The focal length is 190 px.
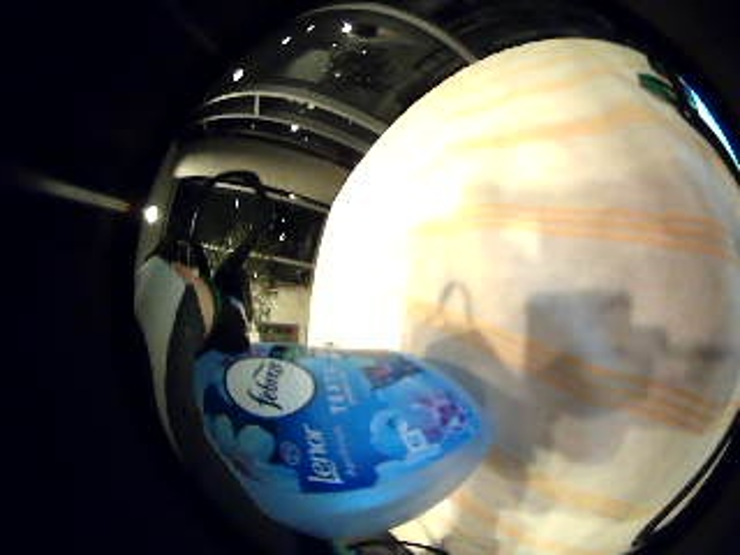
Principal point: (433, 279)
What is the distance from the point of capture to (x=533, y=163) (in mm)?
93

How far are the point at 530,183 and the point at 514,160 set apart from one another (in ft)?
0.081

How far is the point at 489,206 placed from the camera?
0.379 feet

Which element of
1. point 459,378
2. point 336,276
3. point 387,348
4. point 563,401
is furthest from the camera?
point 336,276

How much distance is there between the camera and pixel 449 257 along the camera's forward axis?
13.5 centimetres

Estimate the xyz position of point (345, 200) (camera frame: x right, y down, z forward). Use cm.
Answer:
(-25.2, -22.9, 47.5)

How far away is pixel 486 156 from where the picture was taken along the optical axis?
0.122m

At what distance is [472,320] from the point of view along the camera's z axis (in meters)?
0.112

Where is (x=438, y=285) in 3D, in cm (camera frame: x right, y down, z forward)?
(0.3, 0.4, 13.9)

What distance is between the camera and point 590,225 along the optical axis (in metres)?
0.068

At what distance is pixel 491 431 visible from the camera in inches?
3.33

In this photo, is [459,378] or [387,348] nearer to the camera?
[459,378]

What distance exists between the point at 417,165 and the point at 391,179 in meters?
0.063

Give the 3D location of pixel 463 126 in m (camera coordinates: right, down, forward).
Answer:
(0.030, -0.155, 0.148)

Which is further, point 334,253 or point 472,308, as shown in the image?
point 334,253

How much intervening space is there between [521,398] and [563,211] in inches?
3.94

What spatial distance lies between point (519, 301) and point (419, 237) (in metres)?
0.105

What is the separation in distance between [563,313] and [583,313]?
10 millimetres

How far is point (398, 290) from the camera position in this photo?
0.574ft

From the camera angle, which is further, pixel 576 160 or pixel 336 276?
pixel 336 276

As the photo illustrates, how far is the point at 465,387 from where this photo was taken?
4.14 inches

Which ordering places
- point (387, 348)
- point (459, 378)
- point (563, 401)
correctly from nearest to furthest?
point (563, 401)
point (459, 378)
point (387, 348)

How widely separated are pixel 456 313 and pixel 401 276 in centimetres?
7.5
